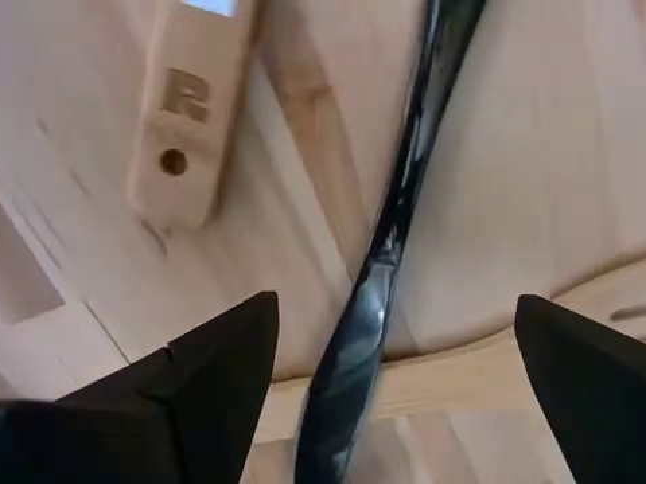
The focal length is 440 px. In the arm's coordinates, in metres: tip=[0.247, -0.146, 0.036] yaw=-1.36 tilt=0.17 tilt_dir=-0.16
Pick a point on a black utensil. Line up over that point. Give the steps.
Black utensil: pixel (384, 256)
Where the gripper would land: (384, 285)
Error right in the picture ≈ 0.000 m
Error up in the picture ≈ 0.009 m
Picture right, in the arm's axes = (cos(yaw), sin(yaw)) = (cos(-1.36), sin(-1.36)) = (0.209, -0.978)
Picture up, in the arm's axes = (-sin(yaw), cos(yaw)) = (0.978, 0.209)
Move = error right × picture right + error up × picture up = 0.000 × (0.209, -0.978) + 0.009 × (0.978, 0.209) = (0.009, 0.002) m
Target = tip + move = (0.247, -0.146) + (0.009, 0.002) = (0.256, -0.144) m
Distance to move = √(0.009² + 0.002²) = 0.009 m
Lined up before the move (within 0.02 m)? 0.009 < 0.02, so yes
